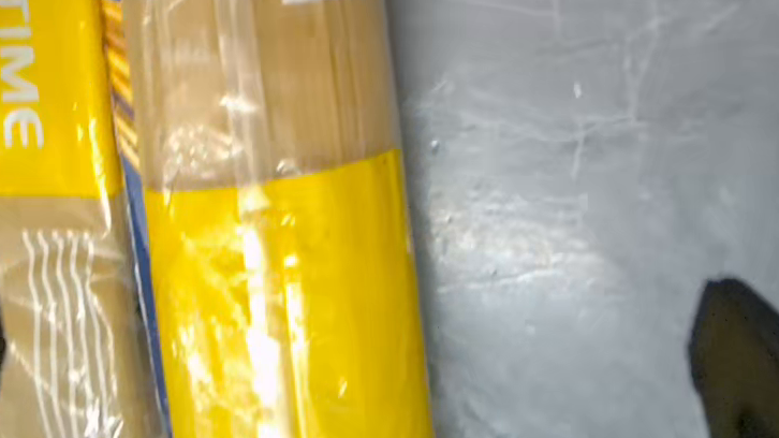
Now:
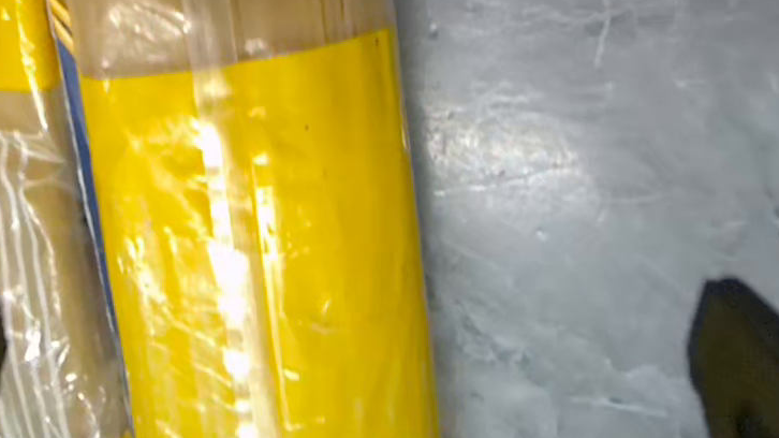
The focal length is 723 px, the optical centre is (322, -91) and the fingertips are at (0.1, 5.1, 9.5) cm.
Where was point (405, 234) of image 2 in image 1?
[410, 326]
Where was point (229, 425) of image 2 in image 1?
out of view
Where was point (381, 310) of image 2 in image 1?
[389, 393]
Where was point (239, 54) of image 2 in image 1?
[274, 172]
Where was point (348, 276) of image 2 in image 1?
[362, 362]
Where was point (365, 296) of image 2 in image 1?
[376, 380]
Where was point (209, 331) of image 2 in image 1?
[246, 408]
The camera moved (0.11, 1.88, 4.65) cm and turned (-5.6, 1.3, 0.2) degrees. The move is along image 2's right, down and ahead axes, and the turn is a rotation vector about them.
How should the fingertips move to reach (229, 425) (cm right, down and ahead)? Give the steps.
Match in image 1: out of view, so can't triangulate
Depth by eye ≈ 17.4 cm
Right of the camera ≈ -2.3 cm
Down from the camera ≈ 11.6 cm
From the fingertips = (right, down, depth) − fingertips = (-2.3, 11.6, 17.4) − (0.1, 5.1, 9.5) = (-2.4, 6.5, 7.9) cm
Between the fingers? no
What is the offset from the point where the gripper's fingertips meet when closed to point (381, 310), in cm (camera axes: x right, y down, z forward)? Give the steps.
Match in image 1: (389, 393)
Lens distortion: small, but non-square pixels can throw off triangulation
Depth by eye ≈ 18.1 cm
Right of the camera ≈ 1.5 cm
Down from the camera ≈ 9.4 cm
From the fingertips = (right, down, depth) − fingertips = (1.5, 9.4, 18.1) − (0.1, 5.1, 9.5) = (1.4, 4.3, 8.6) cm
Between the fingers? no
